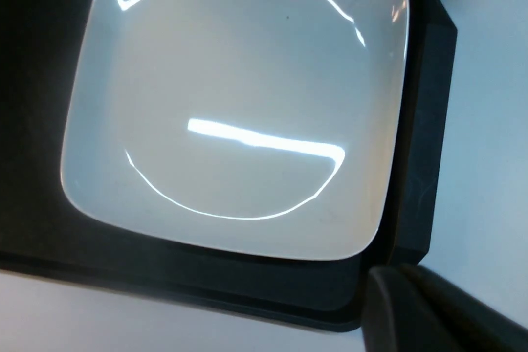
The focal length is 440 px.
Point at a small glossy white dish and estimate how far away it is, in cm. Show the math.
Location: (231, 131)
Edge pixels: (71, 101), (395, 134)
Apparent span = √((395 − 71)² + (134 − 101)²) = 326 px
Actual span ≈ 24.6 cm
Distance from the camera = focal length × actual span ÷ apparent span = 440 × 24.6 ÷ 326 = 33.2 cm
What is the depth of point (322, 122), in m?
0.346
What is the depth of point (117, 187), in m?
0.333
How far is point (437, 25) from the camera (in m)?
0.336
